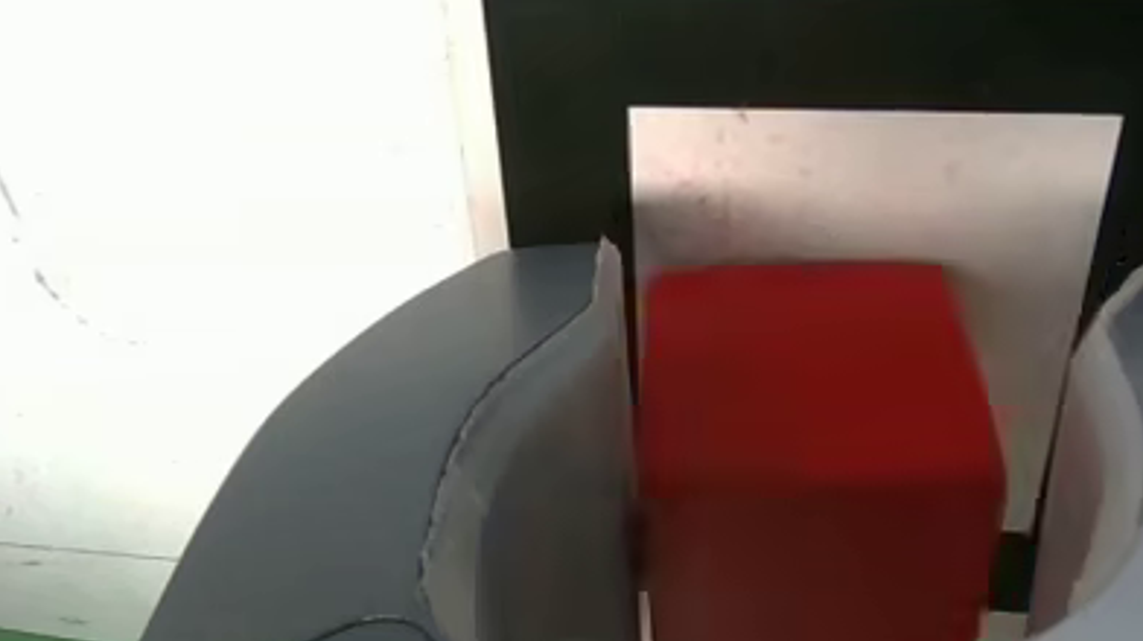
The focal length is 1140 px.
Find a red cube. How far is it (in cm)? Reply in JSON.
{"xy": [820, 444], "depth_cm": 12.4}
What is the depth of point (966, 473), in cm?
11.9
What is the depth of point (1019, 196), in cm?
14.7
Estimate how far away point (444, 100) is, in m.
0.152
